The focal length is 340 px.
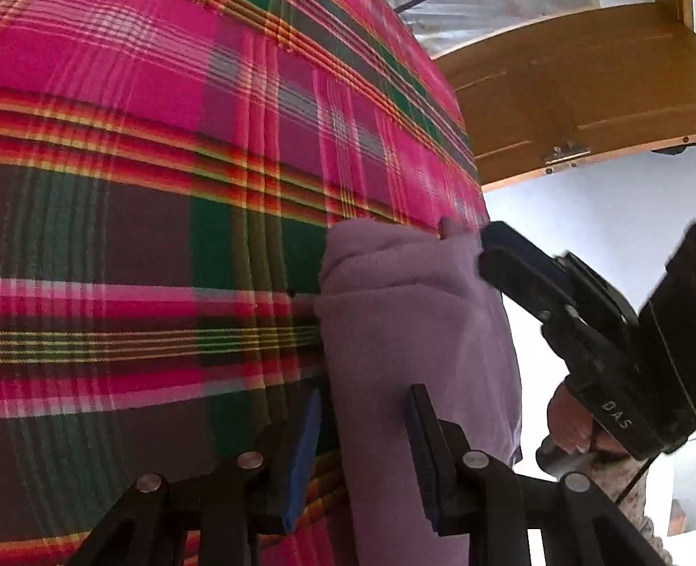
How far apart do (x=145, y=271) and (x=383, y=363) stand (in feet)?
0.317

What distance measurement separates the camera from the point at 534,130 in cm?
102.7

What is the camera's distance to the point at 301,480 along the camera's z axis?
3.19 inches

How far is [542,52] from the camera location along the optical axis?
1.155 meters

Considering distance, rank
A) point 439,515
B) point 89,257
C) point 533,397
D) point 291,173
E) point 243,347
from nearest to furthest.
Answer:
point 439,515, point 89,257, point 243,347, point 291,173, point 533,397

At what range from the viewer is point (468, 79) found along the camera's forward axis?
139.4cm

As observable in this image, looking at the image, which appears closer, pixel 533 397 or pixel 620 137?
pixel 620 137

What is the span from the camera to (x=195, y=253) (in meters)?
0.119

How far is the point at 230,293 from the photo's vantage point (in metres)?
0.128

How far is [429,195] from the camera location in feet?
1.043

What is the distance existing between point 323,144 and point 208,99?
0.084 m

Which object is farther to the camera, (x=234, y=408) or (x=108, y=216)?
(x=234, y=408)

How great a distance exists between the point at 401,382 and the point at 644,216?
1.503 metres

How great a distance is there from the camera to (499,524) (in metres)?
0.053

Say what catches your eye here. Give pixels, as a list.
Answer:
- purple garment (413, 359)

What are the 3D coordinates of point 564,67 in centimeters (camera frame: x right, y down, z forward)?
(93.0, -97.5, 104.3)

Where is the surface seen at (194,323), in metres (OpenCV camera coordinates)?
(-0.056, 0.014, 0.113)

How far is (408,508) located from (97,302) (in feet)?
0.456
